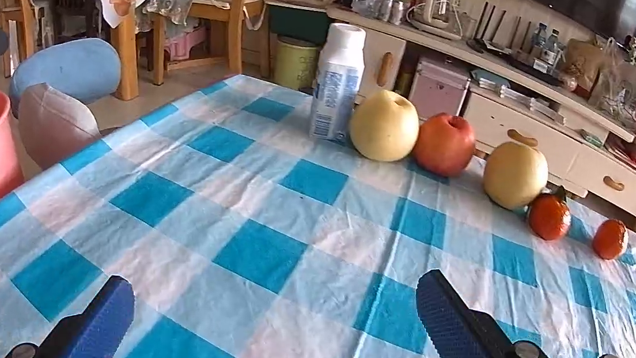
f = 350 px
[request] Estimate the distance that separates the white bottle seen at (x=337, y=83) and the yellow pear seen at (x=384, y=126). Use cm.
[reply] I'd say 7.0 cm.
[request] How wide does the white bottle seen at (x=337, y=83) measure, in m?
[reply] It's about 0.049 m across.
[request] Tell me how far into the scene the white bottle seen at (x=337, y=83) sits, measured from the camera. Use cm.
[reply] Depth: 37.2 cm.
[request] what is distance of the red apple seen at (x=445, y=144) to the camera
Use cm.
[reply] Approximately 35.7 cm.
